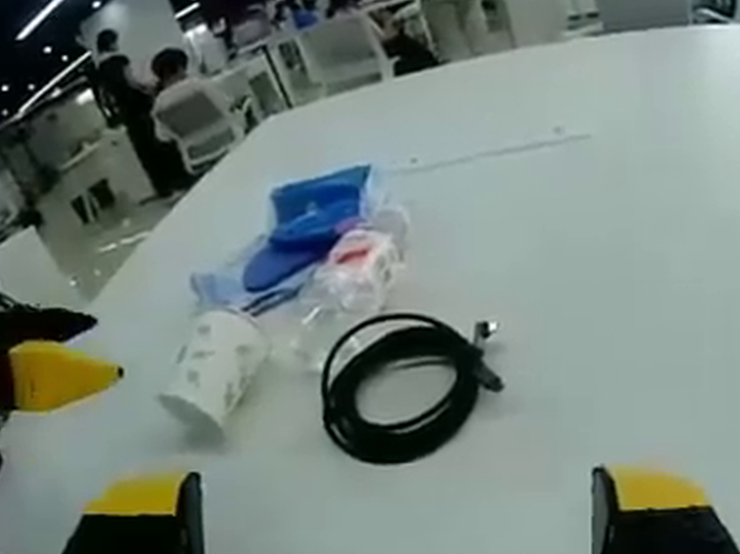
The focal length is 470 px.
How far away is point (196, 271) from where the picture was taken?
0.59 m

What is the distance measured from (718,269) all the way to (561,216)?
0.16m

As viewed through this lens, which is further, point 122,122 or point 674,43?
point 122,122

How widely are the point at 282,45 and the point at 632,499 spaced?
13.319ft

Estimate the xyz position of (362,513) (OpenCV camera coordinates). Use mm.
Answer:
(-6, 135, 244)

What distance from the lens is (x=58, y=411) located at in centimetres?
44.1

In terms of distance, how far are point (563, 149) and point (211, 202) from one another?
0.59 metres

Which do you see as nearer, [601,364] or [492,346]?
[601,364]

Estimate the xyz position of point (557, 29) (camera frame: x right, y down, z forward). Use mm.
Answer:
(1196, -1614, 2562)

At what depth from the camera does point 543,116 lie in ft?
1.98

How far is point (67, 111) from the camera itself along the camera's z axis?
14.576ft

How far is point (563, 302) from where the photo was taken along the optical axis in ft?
1.04

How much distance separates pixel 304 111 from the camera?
3.684ft

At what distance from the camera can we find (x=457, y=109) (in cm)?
74.0

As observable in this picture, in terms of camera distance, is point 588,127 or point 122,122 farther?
point 122,122

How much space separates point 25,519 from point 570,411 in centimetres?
48.1

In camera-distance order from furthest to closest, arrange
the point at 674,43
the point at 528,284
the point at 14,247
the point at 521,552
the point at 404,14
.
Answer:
the point at 404,14 > the point at 14,247 > the point at 674,43 > the point at 528,284 > the point at 521,552

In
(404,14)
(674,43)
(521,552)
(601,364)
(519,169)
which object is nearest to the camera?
(521,552)

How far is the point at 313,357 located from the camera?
0.37 meters

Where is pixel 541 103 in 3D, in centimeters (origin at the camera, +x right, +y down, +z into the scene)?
(26.2, -26.9, 65.2)

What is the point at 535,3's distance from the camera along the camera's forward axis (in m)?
2.49

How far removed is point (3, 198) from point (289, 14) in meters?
3.82

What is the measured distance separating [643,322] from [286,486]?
0.844ft
